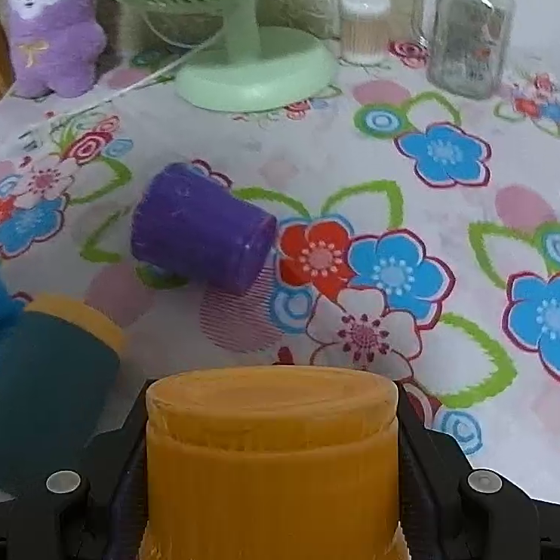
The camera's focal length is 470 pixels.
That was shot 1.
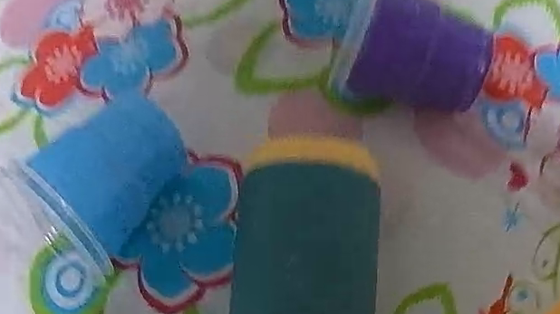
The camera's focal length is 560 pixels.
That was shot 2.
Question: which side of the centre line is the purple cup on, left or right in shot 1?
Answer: left

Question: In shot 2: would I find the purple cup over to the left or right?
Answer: right

